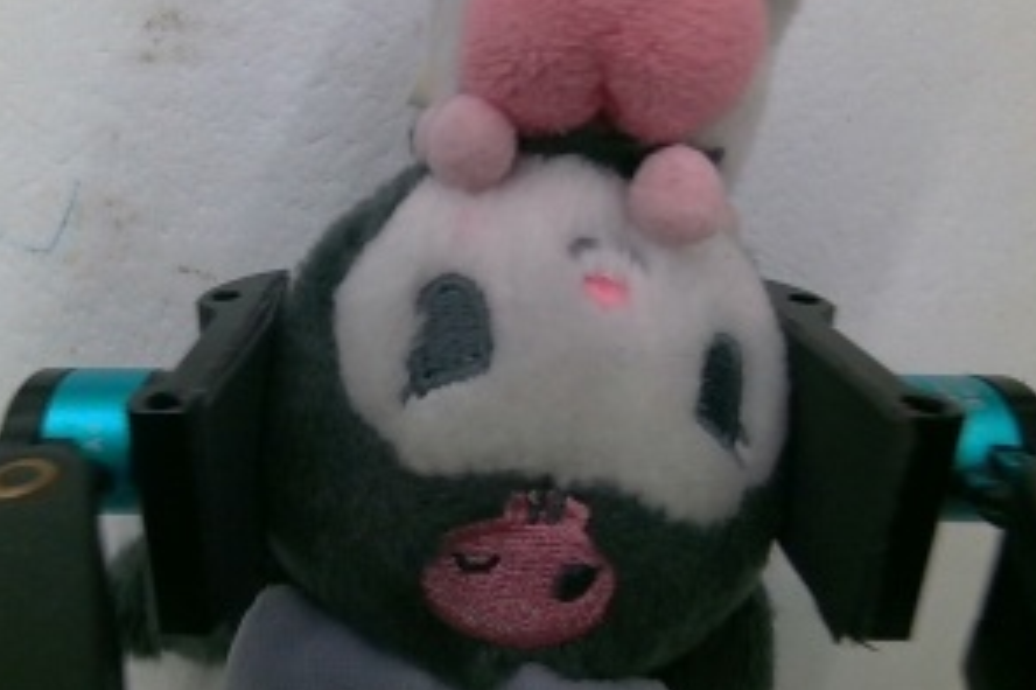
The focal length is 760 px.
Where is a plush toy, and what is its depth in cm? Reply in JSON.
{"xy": [526, 439], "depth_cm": 7.0}
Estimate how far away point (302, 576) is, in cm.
7.7
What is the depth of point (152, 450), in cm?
6.7
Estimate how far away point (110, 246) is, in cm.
12.3
